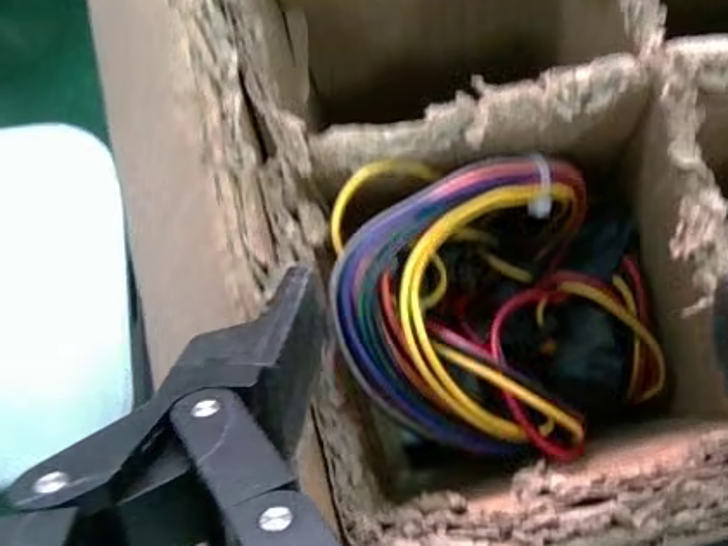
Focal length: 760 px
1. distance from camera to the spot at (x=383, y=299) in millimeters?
~184 millimeters.
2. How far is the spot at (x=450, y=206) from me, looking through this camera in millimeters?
~185 millimeters.
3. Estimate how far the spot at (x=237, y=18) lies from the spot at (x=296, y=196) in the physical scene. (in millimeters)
~46 millimeters.
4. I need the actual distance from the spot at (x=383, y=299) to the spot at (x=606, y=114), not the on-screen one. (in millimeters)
~73 millimeters.
